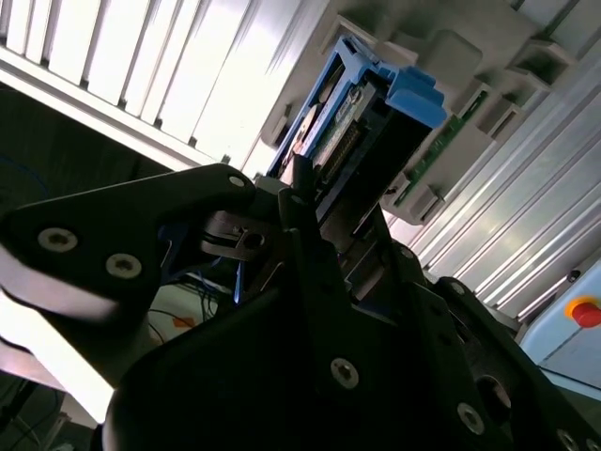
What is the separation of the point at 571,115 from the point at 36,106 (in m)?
1.44

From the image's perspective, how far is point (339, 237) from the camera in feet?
0.46

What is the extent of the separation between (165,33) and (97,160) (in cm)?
111.0

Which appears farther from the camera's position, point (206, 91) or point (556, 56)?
point (206, 91)

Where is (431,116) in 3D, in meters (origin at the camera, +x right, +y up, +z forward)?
(0.042, 0.034, 0.118)

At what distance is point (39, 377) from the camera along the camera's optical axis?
0.272 feet

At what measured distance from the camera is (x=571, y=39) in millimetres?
329

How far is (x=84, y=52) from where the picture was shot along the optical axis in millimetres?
355

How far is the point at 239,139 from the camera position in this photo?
0.39 meters

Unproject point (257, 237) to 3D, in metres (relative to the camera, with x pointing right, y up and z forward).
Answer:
(-0.012, -0.004, 0.112)

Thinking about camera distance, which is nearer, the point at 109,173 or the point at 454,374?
the point at 454,374

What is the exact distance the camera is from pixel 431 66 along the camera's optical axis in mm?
216

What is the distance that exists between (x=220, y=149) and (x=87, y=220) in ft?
1.10

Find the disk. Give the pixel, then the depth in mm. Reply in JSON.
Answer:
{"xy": [376, 113], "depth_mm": 126}

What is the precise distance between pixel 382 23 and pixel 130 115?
0.27 metres

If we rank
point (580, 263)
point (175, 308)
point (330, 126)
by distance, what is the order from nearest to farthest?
point (330, 126)
point (580, 263)
point (175, 308)

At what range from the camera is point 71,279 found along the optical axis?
63 mm

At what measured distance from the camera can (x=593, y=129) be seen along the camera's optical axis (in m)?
0.37
